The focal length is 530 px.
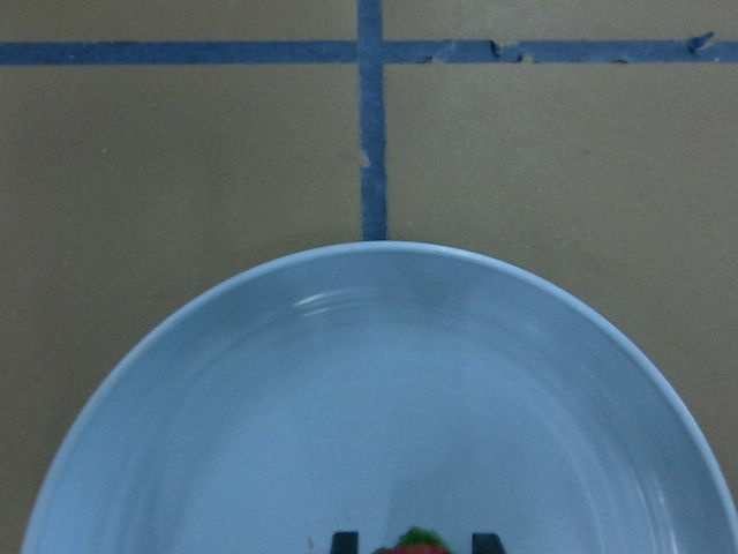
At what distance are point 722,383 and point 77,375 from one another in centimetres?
22.1

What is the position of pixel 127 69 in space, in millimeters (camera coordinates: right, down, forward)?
(-92, -78, 202)

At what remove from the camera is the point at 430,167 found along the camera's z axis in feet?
0.647

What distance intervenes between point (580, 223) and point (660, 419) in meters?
0.072

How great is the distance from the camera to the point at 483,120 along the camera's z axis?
202 millimetres

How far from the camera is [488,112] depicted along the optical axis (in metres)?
0.202

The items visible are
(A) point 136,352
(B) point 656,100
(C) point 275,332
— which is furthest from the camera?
(B) point 656,100

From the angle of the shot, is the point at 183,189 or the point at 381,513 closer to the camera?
the point at 381,513

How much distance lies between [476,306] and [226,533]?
4.25 inches

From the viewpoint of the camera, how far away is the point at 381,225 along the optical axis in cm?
19.3

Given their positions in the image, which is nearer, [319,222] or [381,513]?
[381,513]

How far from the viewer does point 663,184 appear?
0.650ft

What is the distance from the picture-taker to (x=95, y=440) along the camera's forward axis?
15.3 centimetres

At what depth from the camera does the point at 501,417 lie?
17.7cm

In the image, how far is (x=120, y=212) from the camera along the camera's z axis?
191 mm

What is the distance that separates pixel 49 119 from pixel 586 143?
201mm

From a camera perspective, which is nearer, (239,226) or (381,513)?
(381,513)

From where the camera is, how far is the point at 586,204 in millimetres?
196

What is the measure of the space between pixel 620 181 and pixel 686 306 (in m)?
0.050

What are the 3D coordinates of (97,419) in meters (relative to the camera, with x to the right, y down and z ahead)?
(-0.078, 0.041, 0.152)

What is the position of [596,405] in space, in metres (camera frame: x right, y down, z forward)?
(0.073, 0.042, 0.173)

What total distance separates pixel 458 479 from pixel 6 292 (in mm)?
167

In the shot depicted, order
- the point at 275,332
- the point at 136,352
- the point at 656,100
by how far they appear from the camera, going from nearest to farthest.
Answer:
the point at 136,352 → the point at 275,332 → the point at 656,100
